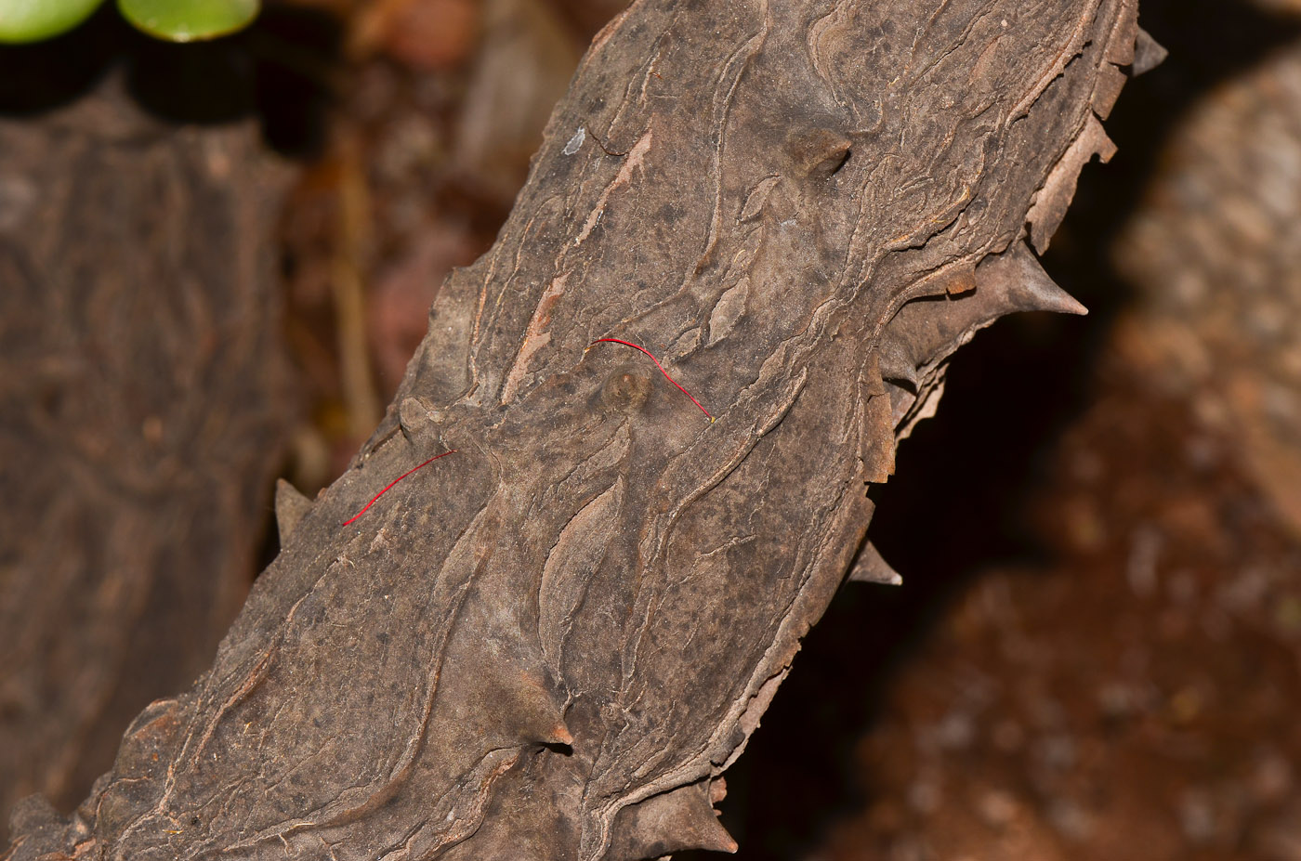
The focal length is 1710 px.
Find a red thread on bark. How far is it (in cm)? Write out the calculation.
Position in the image: (657, 366)
Edges: (597, 338), (713, 418)
Span in pixels = sqrt((713 - 597)**2 + (418 - 338)**2) = 141 px
Actual span ~ 1.2 cm
Depth = focal length * actual span / span in pixels = 1710 * 1.2 / 141 = 14.6 cm
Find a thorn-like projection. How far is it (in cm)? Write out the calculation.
Position in the image: (1024, 282)
Edges: (982, 260), (1088, 312)
Span in pixels = sqrt((1088 - 982)**2 + (312 - 260)**2) = 118 px
Actual span ~ 1.0 cm
Depth = focal length * actual span / span in pixels = 1710 * 1.0 / 118 = 14.5 cm
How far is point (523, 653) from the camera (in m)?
0.139
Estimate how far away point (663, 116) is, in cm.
14.2
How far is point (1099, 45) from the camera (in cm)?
15.0
